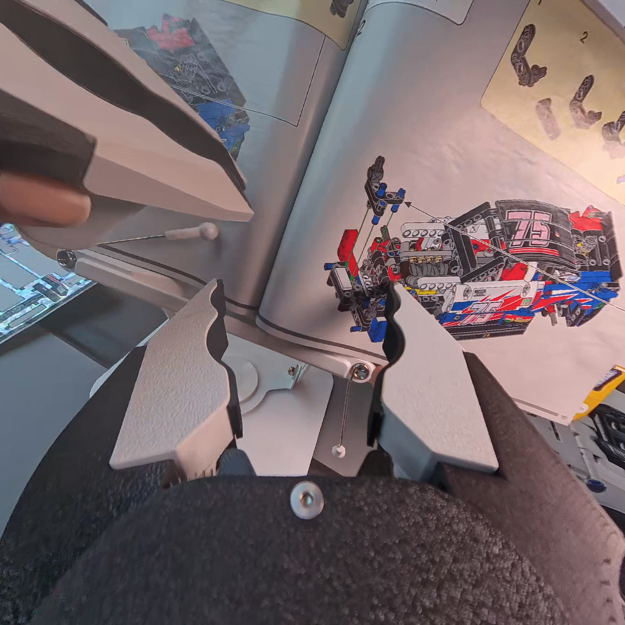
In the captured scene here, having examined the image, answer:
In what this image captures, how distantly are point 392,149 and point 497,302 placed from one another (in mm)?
104

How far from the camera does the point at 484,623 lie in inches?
1.53

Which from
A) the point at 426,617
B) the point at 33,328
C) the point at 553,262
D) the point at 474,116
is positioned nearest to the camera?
the point at 426,617

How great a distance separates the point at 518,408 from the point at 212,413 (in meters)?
0.077

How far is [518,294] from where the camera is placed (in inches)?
6.36

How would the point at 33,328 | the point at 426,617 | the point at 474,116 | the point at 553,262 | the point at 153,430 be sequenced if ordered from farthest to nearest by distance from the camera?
the point at 33,328, the point at 553,262, the point at 474,116, the point at 153,430, the point at 426,617

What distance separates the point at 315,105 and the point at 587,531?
170 millimetres

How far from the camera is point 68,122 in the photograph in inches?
2.43

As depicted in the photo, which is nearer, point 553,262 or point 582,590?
point 582,590

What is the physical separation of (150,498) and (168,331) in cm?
5.4

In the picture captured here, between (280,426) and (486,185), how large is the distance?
0.271 metres

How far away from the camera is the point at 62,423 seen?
9.64 inches

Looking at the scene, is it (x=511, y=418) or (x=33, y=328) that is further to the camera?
(x=33, y=328)

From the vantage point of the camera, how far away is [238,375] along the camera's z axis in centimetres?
31.6

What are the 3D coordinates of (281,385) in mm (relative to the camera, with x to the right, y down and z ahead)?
(-37, 85, 328)

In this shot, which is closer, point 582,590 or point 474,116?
point 582,590

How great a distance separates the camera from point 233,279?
160 millimetres

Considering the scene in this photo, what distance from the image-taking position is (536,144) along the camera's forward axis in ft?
0.442

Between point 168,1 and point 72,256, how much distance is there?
0.151 metres

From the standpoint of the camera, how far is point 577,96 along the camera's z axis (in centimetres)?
12.9

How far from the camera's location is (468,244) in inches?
5.84

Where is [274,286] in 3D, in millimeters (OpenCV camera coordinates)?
(-22, -15, 158)

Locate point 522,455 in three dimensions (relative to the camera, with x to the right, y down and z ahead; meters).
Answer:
(0.045, 0.031, 0.062)
